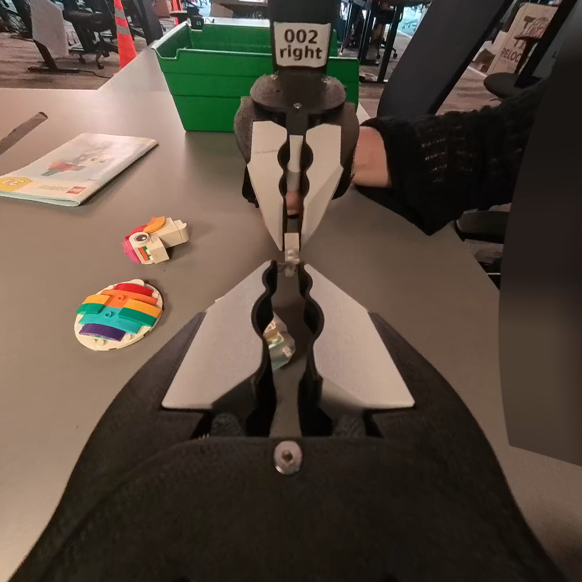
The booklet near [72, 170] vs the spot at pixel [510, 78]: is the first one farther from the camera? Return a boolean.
False
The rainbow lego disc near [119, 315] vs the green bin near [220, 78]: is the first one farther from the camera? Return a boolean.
False
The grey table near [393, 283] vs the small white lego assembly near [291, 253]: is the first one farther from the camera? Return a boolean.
True
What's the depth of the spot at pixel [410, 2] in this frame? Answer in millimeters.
It's about 2881 mm away.
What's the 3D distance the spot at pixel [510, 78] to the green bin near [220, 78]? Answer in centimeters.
Estimated: 293.0 cm.
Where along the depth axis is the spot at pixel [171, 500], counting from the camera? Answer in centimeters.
It's roughly 4.4 cm from the lens.
